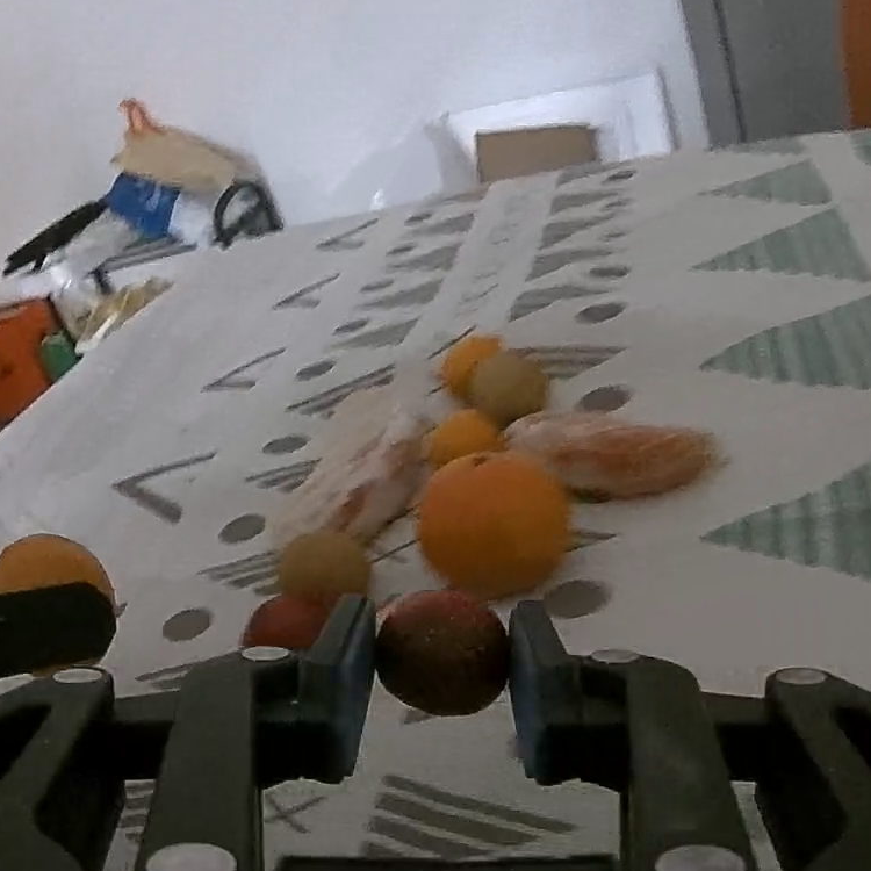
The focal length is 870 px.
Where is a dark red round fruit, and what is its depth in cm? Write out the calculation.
Position in the image: (445, 656)
Edges: (443, 590), (443, 715)
Size in pixels = 715 - 590 = 125 px
Real size ≈ 1.8 cm
Distance from the camera = focal length × real size / size in pixels = 870 × 1.8 / 125 = 12.5 cm
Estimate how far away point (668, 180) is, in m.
0.46
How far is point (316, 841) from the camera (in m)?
0.18
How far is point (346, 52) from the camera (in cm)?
173.3
